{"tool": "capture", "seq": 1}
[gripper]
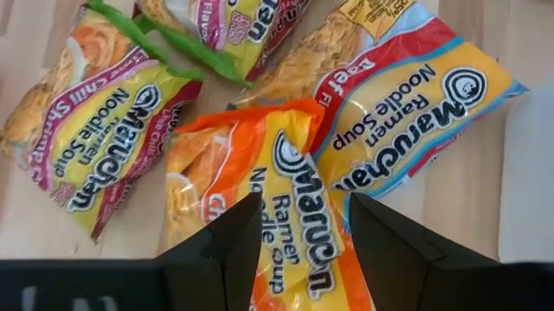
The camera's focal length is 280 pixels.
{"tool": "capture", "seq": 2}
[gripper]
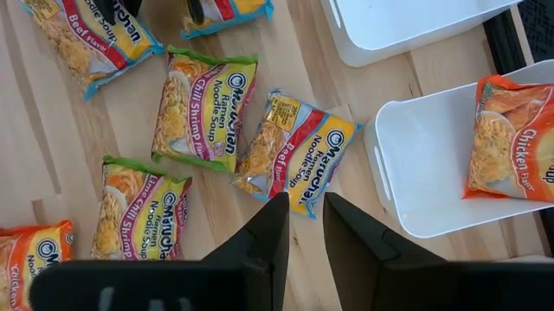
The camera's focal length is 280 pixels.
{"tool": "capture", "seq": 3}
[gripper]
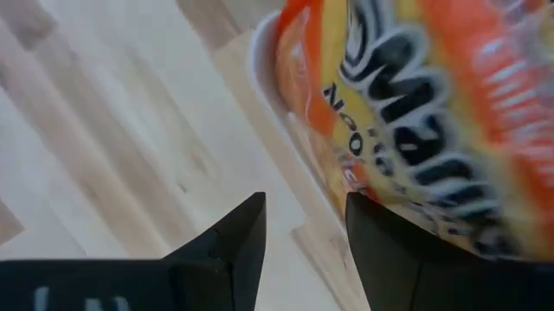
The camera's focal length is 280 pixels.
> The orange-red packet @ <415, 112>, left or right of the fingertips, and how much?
2 centimetres to the right
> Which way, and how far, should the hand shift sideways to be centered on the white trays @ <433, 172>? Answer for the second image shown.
18 centimetres to the right
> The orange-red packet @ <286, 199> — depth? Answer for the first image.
Approximately 14 centimetres
